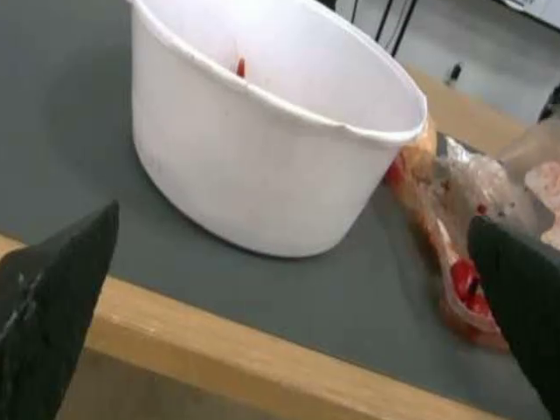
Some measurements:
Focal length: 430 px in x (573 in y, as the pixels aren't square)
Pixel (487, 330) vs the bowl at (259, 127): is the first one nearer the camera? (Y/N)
N
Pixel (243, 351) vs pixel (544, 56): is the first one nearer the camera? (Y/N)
Y
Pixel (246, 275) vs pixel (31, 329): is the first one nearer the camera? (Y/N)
N
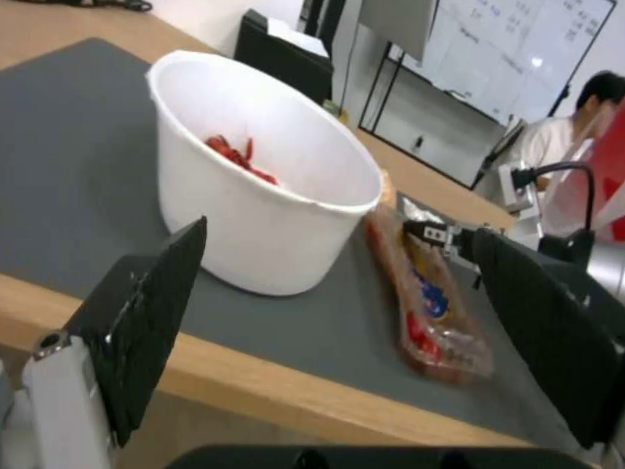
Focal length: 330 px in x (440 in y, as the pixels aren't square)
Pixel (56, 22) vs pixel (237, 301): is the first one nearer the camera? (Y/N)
N
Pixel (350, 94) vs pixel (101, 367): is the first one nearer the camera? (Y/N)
N
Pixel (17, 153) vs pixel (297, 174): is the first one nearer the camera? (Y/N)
Y
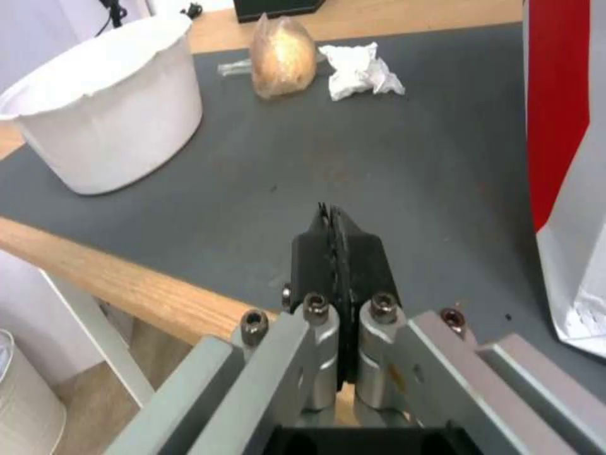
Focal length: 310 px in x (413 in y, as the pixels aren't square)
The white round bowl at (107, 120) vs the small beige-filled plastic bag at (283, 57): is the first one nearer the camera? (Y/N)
Y
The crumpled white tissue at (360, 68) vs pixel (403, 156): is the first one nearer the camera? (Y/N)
N
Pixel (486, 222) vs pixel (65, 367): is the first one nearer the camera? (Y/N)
Y
